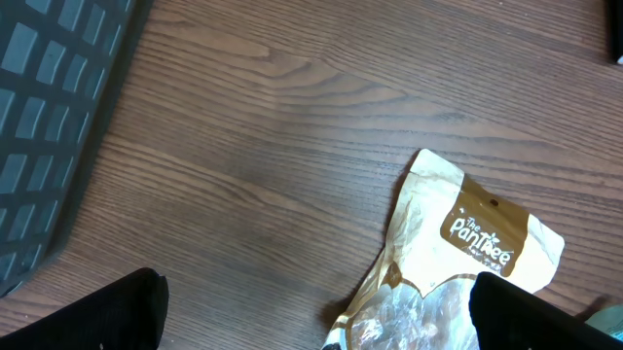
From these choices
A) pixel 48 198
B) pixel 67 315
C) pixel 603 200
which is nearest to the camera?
pixel 67 315

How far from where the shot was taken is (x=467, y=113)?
287 mm

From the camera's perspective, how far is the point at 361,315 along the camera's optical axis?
254mm

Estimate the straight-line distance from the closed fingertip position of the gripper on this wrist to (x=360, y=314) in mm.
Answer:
183

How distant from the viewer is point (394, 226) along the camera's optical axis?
28.2 centimetres

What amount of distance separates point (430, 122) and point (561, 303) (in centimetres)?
20.4

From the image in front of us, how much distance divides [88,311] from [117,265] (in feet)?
0.87

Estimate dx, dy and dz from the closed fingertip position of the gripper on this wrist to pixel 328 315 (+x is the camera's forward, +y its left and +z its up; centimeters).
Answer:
(19.2, -1.5, -9.3)

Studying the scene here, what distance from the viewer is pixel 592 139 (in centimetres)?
28.5

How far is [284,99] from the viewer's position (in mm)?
289

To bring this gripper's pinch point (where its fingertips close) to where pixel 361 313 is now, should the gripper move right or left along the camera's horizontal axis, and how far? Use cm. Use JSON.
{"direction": "right", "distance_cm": 4.1}

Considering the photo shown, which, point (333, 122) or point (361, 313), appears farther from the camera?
point (333, 122)

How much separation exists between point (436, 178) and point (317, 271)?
0.13 meters

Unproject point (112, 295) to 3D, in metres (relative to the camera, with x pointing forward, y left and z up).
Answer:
(0.075, 0.048, -0.028)

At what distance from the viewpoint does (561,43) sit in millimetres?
286

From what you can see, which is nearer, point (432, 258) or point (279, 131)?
point (432, 258)

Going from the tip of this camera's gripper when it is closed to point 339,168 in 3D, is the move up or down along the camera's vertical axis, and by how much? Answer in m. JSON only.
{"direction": "up", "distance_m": 0.040}

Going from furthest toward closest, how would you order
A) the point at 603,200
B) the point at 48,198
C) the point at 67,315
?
the point at 603,200
the point at 48,198
the point at 67,315

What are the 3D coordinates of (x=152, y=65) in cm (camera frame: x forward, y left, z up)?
(29.0, 14.8, 10.2)

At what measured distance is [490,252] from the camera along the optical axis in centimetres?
25.9

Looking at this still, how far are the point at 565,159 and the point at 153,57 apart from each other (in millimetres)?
389

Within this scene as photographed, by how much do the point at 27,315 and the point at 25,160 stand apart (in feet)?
0.61

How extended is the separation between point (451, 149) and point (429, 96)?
0.169 feet

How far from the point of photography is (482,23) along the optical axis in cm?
28.7

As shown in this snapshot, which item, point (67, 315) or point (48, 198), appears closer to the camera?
point (67, 315)

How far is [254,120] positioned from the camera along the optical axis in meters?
0.29

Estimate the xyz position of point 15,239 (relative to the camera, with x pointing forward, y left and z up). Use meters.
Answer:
(0.212, 0.202, -0.043)
